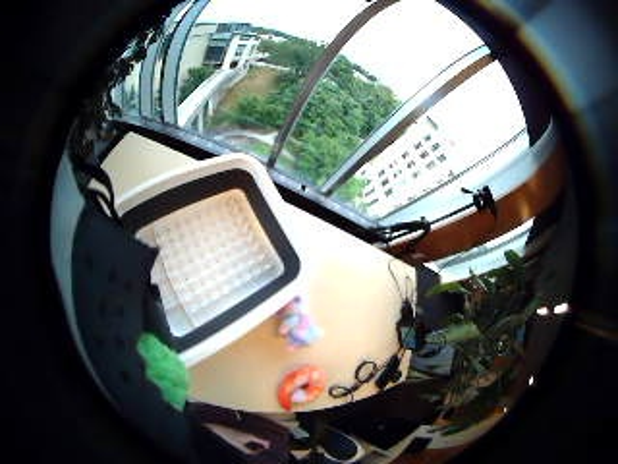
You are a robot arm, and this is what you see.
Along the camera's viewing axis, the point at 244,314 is 19 centimetres out.
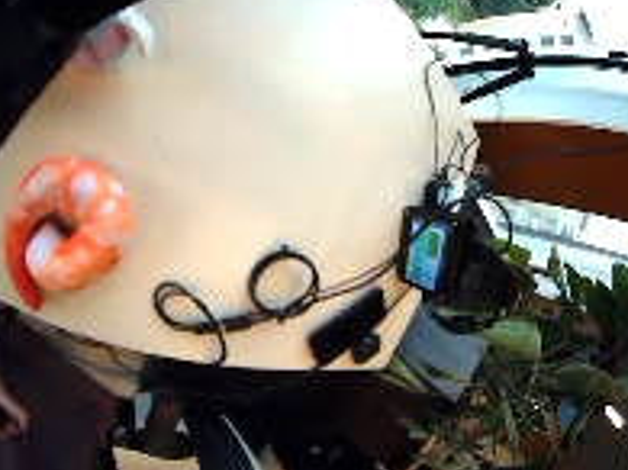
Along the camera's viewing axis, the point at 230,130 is 21 centimetres out.
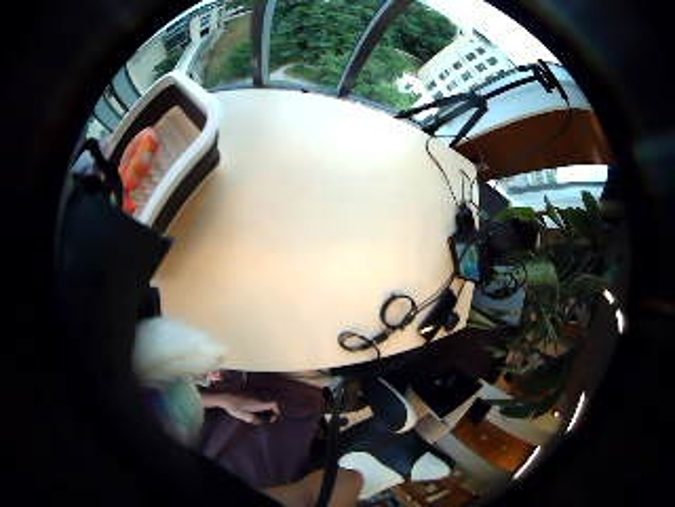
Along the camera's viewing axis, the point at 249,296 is 23 centimetres out.
